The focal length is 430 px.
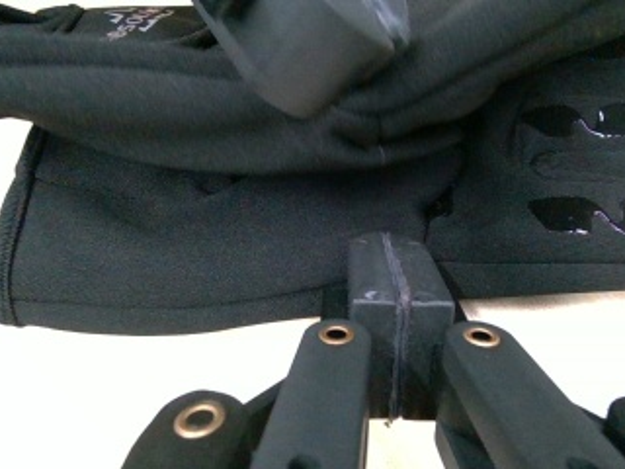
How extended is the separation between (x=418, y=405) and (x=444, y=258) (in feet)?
0.167

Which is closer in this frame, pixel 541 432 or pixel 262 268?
pixel 541 432

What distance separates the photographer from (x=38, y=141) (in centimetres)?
14.8

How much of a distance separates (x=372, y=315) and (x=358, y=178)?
0.062m

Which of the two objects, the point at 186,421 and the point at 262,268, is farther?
the point at 262,268

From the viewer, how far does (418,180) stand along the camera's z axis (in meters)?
0.126

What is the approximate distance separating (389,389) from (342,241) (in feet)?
0.165

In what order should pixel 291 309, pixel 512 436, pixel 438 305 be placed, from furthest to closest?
pixel 291 309, pixel 438 305, pixel 512 436

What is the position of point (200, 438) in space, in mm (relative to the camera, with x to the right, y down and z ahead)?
(-13, 25, 52)

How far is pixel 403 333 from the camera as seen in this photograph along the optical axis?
73mm

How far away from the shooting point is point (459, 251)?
11.7cm

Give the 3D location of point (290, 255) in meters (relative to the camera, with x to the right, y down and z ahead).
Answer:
(-0.006, 0.006, 0.117)

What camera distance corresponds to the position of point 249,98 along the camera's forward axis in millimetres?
110

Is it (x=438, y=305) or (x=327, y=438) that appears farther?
(x=438, y=305)

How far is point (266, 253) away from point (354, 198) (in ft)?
0.099

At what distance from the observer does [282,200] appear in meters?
0.129

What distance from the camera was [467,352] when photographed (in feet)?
0.203

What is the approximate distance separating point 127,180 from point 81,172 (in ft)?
0.052

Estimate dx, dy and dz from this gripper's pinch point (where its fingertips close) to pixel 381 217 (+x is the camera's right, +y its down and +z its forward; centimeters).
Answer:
(0.4, -1.1, 1.1)

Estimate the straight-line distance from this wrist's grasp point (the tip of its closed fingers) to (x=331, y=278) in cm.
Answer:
1.3

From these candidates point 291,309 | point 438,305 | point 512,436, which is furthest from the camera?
point 291,309

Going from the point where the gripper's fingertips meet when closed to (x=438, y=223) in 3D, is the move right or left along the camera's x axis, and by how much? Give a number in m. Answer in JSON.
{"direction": "right", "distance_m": 0.020}

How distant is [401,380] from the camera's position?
7.5 cm

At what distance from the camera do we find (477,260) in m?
0.115

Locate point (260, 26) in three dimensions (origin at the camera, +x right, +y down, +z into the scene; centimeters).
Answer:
(-0.8, -3.3, 6.8)
